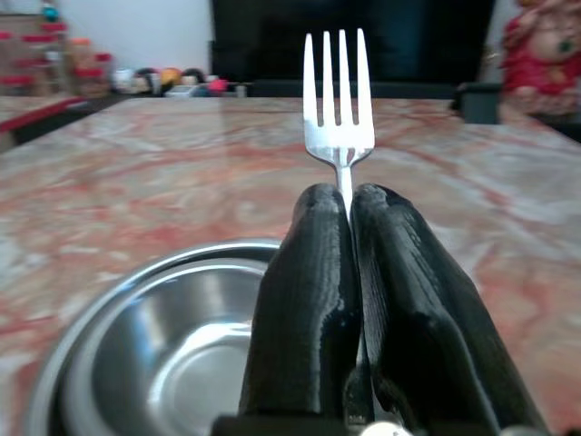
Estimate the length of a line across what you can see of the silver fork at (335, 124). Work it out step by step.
True size ≈ 2.3 cm
Edges: (304, 128), (372, 121)
Size in pixels = √((372 − 304)² + (128 − 121)²) = 68 px
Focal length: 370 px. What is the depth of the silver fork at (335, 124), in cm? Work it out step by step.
Distance from the camera = focal length × true size / size in pixels = 370 × 2.3 / 68 = 12.5 cm
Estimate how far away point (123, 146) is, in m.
0.58
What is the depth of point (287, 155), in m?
0.53
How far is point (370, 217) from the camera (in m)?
0.08
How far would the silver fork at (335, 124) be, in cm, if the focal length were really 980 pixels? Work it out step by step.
Distance from the camera = focal length × true size / size in pixels = 980 × 2.3 / 68 = 33.1 cm
